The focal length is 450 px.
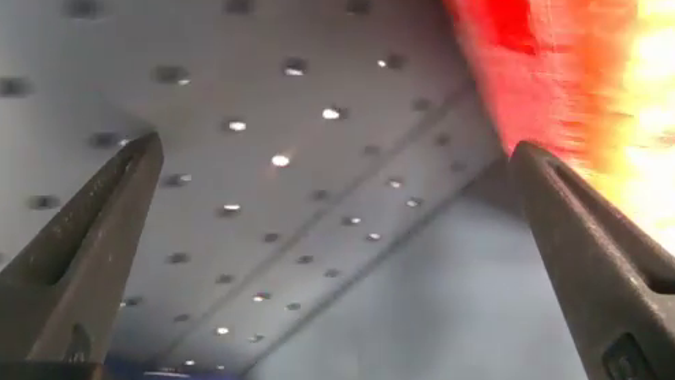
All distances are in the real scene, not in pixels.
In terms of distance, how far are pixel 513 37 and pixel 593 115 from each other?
3.0 cm

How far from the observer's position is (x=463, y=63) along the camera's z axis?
15.1cm

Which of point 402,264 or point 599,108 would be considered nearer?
point 599,108

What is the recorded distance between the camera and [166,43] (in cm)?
10.1

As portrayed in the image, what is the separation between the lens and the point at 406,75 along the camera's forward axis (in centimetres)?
14.4

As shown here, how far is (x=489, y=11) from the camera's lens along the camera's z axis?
108mm

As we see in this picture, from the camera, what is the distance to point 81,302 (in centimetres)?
7.7

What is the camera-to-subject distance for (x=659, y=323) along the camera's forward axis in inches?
3.08

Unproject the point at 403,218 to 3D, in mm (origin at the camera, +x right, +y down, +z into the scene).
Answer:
(28, 12, 193)

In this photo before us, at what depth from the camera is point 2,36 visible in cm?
8.4

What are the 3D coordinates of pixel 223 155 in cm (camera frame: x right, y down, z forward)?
(-3.4, -1.0, 13.0)

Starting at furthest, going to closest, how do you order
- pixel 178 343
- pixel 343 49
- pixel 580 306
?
pixel 178 343
pixel 343 49
pixel 580 306

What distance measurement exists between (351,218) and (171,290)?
7.3cm

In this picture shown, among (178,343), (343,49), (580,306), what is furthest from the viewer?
(178,343)

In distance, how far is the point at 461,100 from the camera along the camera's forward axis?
16.3 cm

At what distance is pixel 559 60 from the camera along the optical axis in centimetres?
10.8

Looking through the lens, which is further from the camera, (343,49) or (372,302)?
(372,302)

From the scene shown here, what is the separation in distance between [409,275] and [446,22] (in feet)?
0.35

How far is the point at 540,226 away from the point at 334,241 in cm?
8.5

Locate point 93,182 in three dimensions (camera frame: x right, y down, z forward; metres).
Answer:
(-0.055, -0.002, 0.096)

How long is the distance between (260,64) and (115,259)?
0.197 ft

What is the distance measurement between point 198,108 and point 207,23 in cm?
2.3

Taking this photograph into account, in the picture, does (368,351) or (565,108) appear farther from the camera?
(368,351)
